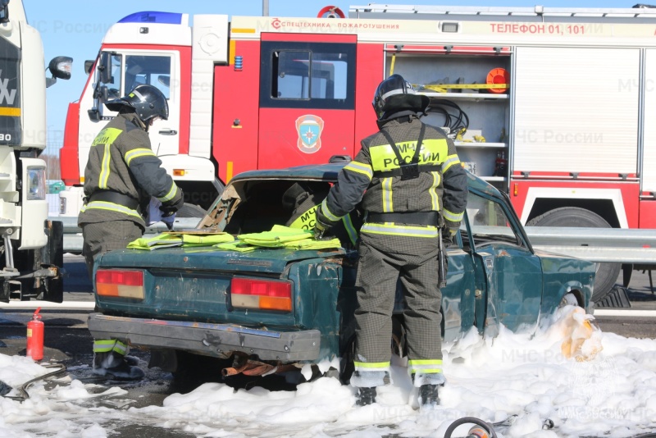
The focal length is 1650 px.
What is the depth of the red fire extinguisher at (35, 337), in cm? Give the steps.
Endpoints: (37, 308), (36, 361)
Real size ≈ 38.7 cm
Size in pixels = √((37 - 36)² + (361 - 308)²) = 53 px
Depth = focal length × real size / size in pixels = 1650 × 38.7 / 53 = 1204.8 cm
